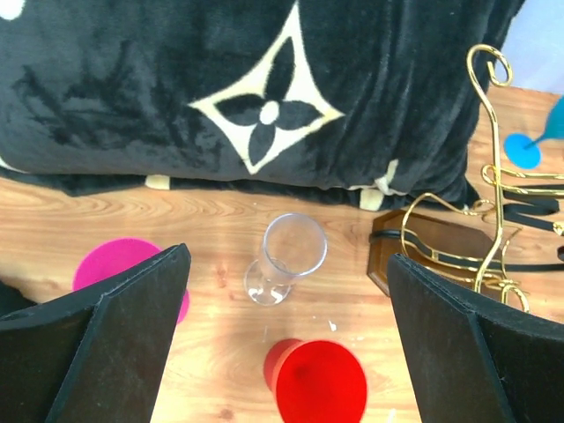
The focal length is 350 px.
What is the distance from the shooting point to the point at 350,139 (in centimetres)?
36.6

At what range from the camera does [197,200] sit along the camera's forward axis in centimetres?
50.2

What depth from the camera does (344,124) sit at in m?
0.35

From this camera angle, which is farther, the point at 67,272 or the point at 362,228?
the point at 362,228

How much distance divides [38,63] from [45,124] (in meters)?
0.06

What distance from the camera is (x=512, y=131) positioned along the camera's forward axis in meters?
0.65

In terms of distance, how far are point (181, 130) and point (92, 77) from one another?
0.09m

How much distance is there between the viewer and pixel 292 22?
0.29 meters

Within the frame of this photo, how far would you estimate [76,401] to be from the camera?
74 millimetres

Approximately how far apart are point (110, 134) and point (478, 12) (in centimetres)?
37.9

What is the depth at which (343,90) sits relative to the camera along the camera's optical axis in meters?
0.33

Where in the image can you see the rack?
(493,239)

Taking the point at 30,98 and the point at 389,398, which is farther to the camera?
the point at 389,398

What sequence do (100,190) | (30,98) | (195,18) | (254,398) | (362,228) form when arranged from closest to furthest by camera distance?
(195,18)
(30,98)
(254,398)
(100,190)
(362,228)

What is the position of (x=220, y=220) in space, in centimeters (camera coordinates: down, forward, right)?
(0.9, 49.8, -9.6)

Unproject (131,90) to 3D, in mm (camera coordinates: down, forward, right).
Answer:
(-117, 320, -146)

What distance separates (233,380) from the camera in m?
0.43

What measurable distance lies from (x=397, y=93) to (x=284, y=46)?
0.12 m

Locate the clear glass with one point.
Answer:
(286, 256)
